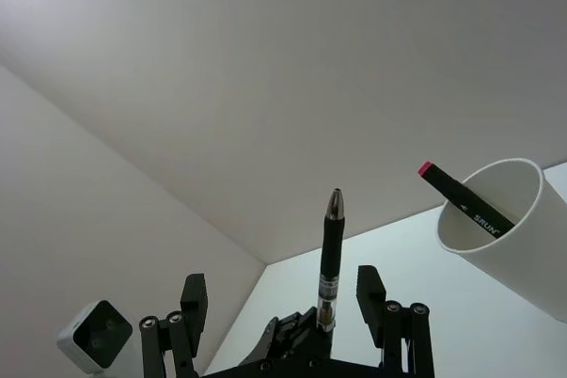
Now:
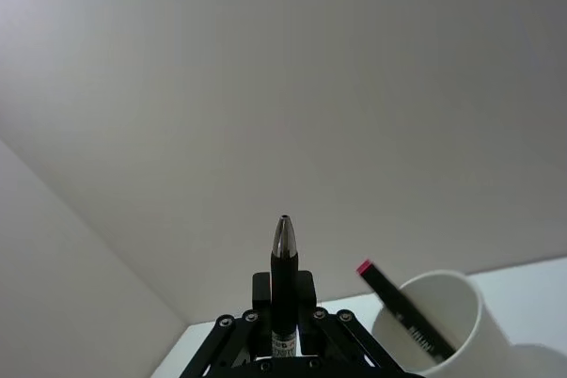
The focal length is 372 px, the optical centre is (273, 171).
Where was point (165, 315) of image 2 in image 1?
[245, 257]
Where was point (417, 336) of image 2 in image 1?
[482, 223]
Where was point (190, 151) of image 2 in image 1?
[244, 99]
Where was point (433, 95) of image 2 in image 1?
out of view
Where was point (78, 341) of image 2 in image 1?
[175, 285]
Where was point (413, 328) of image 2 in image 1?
[477, 217]
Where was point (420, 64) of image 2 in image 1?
out of view
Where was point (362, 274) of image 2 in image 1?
[423, 175]
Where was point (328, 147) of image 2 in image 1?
[376, 67]
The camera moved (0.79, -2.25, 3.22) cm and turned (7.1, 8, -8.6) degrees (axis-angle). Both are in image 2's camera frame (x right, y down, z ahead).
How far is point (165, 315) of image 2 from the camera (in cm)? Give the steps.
In image 1: (245, 257)
Lens distortion: small
Without the rotation = (245, 257) rotated by (-7.1, -8, 8.6) degrees = (173, 300)
Parallax in y = 300 - 315 = -15 px
Pixels from centre = 300 - 171 = 129 px
Depth = (focal length × move down - pixels from centre × move ahead) / parallax = (372 × (-2.25) - 129 × 3.22) / (-15) = (-837 - 415.38) / (-15) = -1252.38 / (-15) = 83.5 cm
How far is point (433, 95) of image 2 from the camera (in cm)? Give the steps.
In image 1: out of view, so can't triangulate
Estimated depth ≈ 31.5 cm
